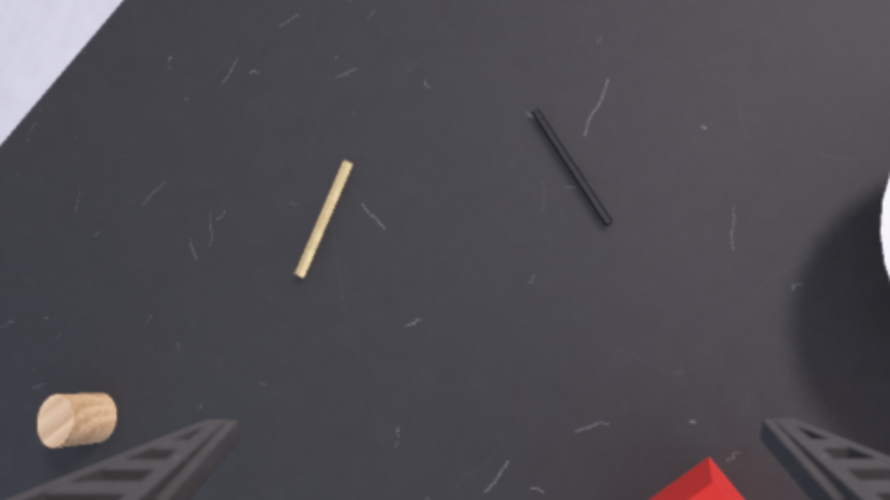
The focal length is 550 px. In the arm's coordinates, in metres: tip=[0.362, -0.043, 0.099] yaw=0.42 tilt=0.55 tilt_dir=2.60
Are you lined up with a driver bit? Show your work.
Driver bit: at (572, 167)
Going straight down, the gripper lands at: (597, 401)
Offset right in the picture ≈ -0.008 m
Offset up in the picture ≈ 0.097 m
Picture right, in the arm's axes = (cos(yaw), sin(yaw)) = (cos(0.42), sin(0.42)) = (0.913, 0.408)
Picture up, in the arm's axes = (-sin(yaw), cos(yaw)) = (-0.408, 0.913)
Move = offset right × picture right + offset up × picture up = -0.008 × (0.913, 0.408) + 0.097 × (-0.408, 0.913) = (-0.047, 0.085) m
New position = tip + move = (0.362, -0.043) + (-0.047, 0.085) = (0.315, 0.042) m
Length of the move = √((-0.047)² + 0.085²) = 0.097 m
Lined up (within 0.02 m)? 0.097 ≥ 0.02, so no
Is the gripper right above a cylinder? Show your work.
Cylinder: at (76, 420)
Going straight down, the gripper lands at: (597, 401)
Offset right in the picture ≈ -0.268 m
Offset up in the picture ≈ -0.013 m
Picture right, in the arm's axes = (cos(yaw), sin(yaw)) = (cos(0.42), sin(0.42)) = (0.913, 0.408)
Picture up, in the arm's axes = (-sin(yaw), cos(yaw)) = (-0.408, 0.913)
Move = offset right × picture right + offset up × picture up = -0.268 × (0.913, 0.408) + (-0.013) × (-0.408, 0.913) = (-0.239, -0.121) m
New position = tip + move = (0.362, -0.043) + (-0.239, -0.121) = (0.123, -0.164) m
Length of the move = √((-0.239)² + (-0.121)²) = 0.268 m
Lined up (within 0.02 m)? 0.268 ≥ 0.02, so no
